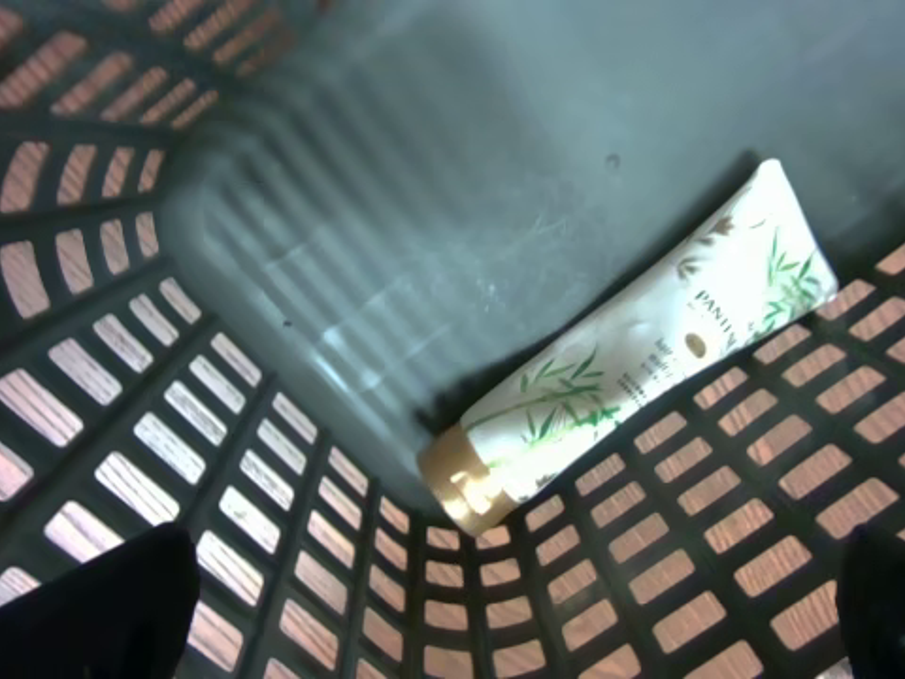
**Question:** Where should a text box go to avoid covering the white Pantene tube, left or right?
**Answer:** left

**Question:** Looking through the wrist camera, on which side of the gripper would you find the white Pantene tube: left or right?
**Answer:** right

